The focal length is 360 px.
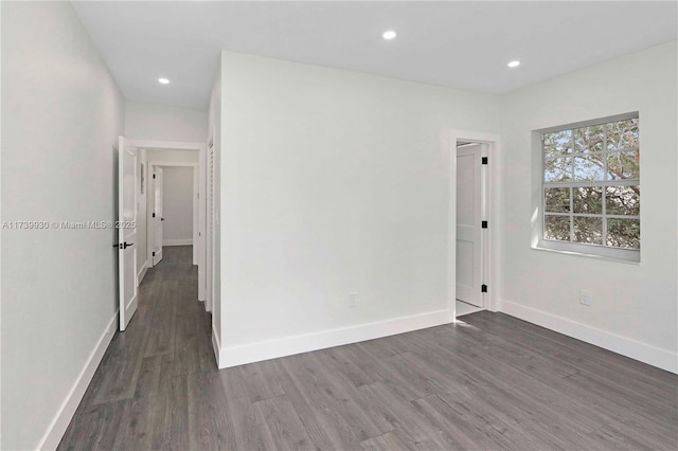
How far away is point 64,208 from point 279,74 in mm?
1864

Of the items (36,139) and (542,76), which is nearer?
(36,139)

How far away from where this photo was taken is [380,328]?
354 centimetres

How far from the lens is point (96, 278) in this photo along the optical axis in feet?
9.67

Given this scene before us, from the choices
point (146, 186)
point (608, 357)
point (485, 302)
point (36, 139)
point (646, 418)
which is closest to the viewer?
point (36, 139)

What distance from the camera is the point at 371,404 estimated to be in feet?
7.70

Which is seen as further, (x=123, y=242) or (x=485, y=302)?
(x=485, y=302)

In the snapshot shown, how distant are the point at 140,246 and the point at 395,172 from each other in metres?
4.62

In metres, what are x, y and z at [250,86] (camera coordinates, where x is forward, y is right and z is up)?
(2.94, -0.72, 1.14)

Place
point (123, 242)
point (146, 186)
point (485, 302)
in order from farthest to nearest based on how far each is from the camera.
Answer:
point (146, 186) → point (485, 302) → point (123, 242)

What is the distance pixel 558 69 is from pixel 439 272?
2260 millimetres

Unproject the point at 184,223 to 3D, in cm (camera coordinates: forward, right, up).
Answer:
(1048, -449, 5)

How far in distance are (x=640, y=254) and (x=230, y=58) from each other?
3.73m

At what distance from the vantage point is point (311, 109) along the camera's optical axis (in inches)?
125

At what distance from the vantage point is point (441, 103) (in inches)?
151

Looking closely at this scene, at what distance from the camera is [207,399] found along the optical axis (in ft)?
7.89

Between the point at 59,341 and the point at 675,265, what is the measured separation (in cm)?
427

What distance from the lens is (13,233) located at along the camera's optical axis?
1519 mm

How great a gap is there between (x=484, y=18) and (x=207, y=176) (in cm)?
340

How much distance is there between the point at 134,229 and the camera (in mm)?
4164

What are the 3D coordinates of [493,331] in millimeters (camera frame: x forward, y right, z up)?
(3648, 1562, -1079)

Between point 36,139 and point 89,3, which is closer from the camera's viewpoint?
point 36,139

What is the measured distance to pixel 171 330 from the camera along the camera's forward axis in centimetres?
371
